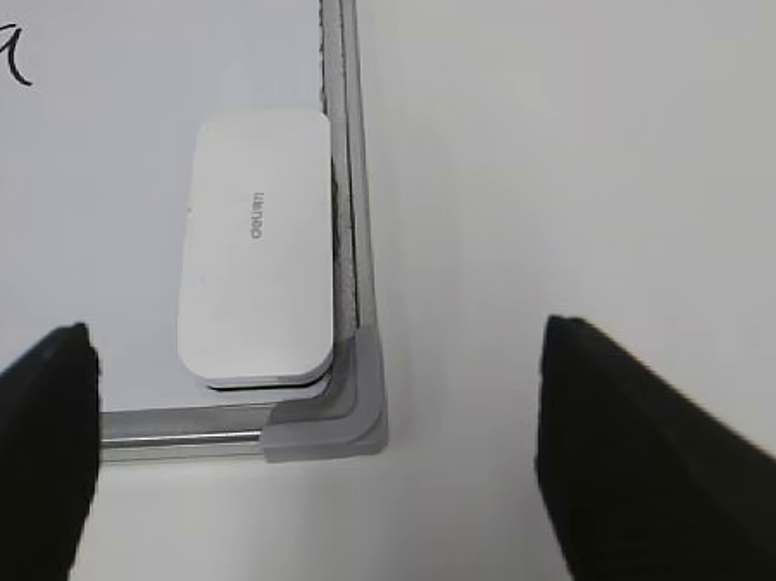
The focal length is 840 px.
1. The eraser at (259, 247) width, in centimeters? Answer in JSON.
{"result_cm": 6}
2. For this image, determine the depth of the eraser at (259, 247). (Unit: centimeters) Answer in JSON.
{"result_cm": 35}
